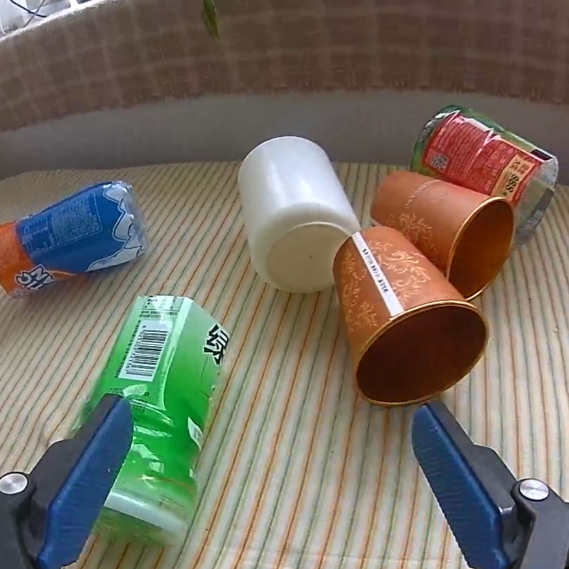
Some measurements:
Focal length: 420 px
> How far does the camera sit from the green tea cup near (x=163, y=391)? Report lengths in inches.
Around 7.0 in.
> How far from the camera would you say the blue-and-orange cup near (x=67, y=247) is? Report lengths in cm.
I'd estimate 29.1 cm.
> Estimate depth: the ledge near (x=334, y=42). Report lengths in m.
Estimated at 0.355 m.
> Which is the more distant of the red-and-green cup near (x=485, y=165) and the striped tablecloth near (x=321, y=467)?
Probably the red-and-green cup.
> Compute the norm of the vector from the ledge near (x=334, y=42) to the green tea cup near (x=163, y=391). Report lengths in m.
About 0.350 m.
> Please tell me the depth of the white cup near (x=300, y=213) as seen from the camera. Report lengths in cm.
Close to 23.8 cm.
